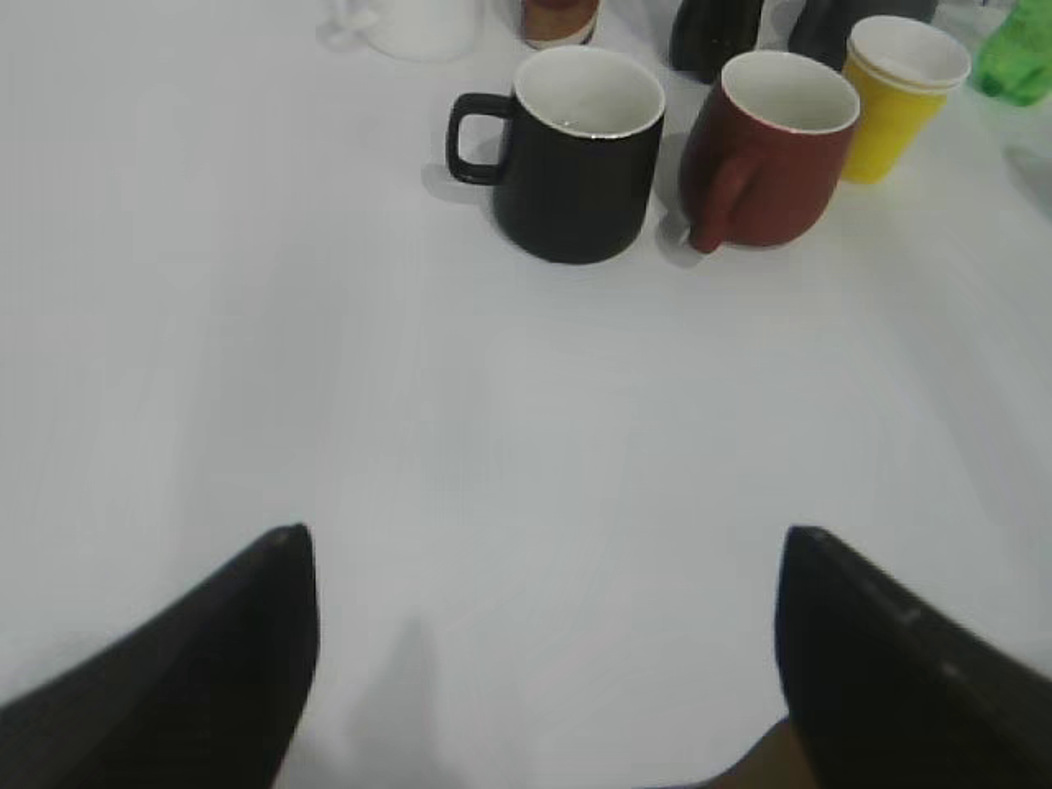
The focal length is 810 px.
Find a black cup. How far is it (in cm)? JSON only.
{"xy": [574, 150], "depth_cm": 39.5}
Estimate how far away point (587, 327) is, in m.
0.42
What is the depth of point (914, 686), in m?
0.08
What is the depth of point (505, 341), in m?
0.41
